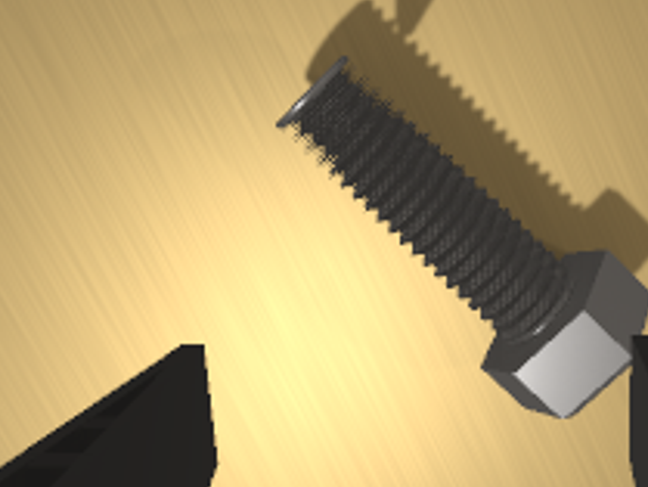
Prompt: How much distance lies between the spot at (643, 271) and the bolt near (482, 252), point to point? Tell me briefly.
Response: The real-world distance between the spot at (643, 271) and the bolt near (482, 252) is approximately 45 millimetres.

Prompt: Relative to the camera, is the bolt near (482, 252) nearer than the spot at (261, 153)? Return a boolean.
Response: true

Prompt: Find the distance between the spot at (234, 178) and the camera. Tell me briefly.
Response: Looking through the camera, the spot at (234, 178) is about 200 millimetres away.

Prompt: How far does the camera sit from the spot at (534, 435)? Tell me briefly.
Response: The z-distance from the camera to the spot at (534, 435) is 209 millimetres.

